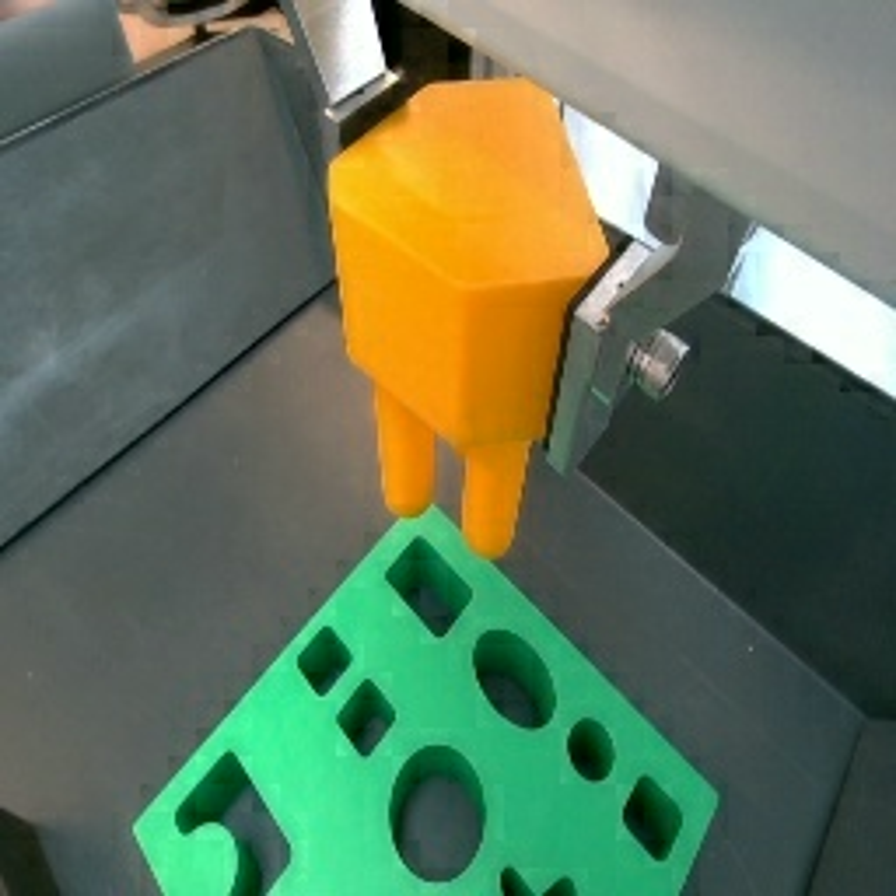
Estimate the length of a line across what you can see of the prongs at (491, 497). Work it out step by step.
Real span ≈ 1.7 cm
Edge pixels: (465, 493), (520, 502)
Span in the image = √((520 - 465)² + (502 - 493)²) = 56 px
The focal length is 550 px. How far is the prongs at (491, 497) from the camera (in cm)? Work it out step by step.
Depth = focal length × real span / span in the image = 550 × 1.7 / 56 = 16.7 cm
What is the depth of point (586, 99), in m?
0.076
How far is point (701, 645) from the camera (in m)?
0.392
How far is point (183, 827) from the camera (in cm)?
30.0
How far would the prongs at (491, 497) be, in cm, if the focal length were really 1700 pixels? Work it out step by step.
Depth = focal length × real span / span in the image = 1700 × 1.7 / 56 = 51.6 cm
